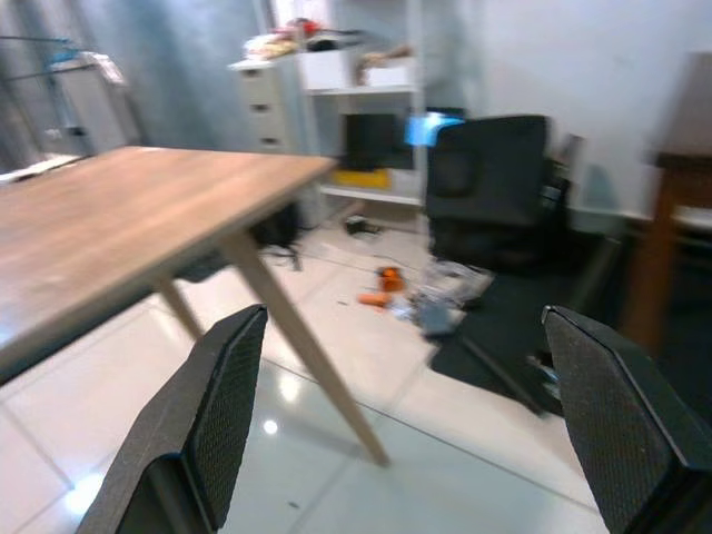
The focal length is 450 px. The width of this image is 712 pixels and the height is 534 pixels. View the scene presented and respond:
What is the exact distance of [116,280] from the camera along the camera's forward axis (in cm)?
43.3

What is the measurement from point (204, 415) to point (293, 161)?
0.652 m

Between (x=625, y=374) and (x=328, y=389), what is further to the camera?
(x=328, y=389)

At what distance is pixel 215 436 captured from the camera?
0.076 meters

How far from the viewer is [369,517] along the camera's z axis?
0.867 metres

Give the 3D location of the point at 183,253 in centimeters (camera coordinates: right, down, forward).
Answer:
(-18.7, -0.7, 48.8)

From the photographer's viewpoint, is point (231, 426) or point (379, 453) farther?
point (379, 453)

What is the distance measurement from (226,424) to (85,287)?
1.368 feet

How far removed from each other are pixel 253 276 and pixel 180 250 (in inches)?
7.70

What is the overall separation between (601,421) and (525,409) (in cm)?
104.8

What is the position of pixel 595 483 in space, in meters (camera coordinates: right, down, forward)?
(0.047, 0.044, 0.088)

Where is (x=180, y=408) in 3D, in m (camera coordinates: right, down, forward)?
(-0.029, 0.025, 0.074)

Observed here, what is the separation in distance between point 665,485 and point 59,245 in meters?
0.629

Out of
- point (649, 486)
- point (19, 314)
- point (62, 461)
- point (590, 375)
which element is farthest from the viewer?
point (62, 461)

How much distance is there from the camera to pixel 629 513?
0.075 metres

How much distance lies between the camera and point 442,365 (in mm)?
1190

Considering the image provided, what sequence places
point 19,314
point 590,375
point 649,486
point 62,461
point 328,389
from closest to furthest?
point 649,486 < point 590,375 < point 19,314 < point 328,389 < point 62,461

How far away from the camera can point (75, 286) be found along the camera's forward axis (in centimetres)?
43.1

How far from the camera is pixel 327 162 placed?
661 millimetres

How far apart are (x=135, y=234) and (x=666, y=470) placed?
563 mm

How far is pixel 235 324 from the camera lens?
3.84 inches

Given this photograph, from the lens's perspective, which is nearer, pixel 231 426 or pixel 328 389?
pixel 231 426

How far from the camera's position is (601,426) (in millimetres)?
85
